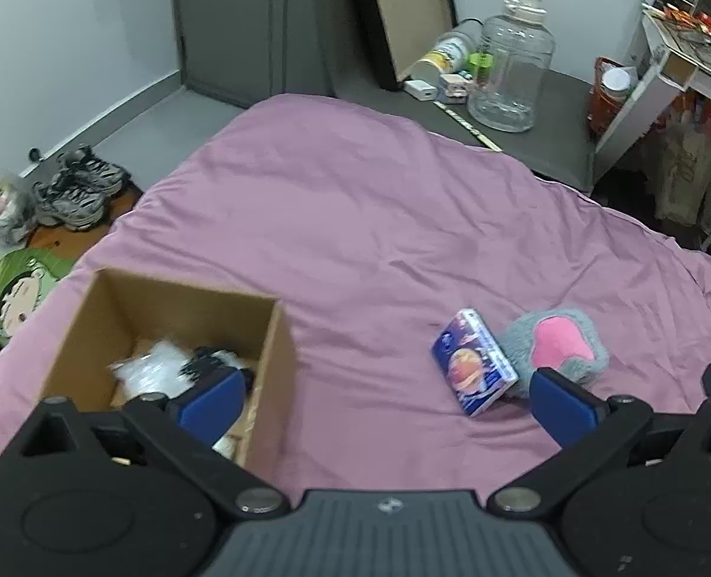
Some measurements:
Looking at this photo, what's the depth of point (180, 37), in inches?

It's roughly 51.9 inches from the lens.

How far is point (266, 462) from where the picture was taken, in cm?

Estimated at 26.5 centimetres.

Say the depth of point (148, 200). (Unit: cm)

Roughly 46.4 centimetres.

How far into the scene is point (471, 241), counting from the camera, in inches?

Looks like 17.6 inches.

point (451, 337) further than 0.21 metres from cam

yes

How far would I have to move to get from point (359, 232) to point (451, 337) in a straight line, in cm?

Roughly 15.6 centimetres.

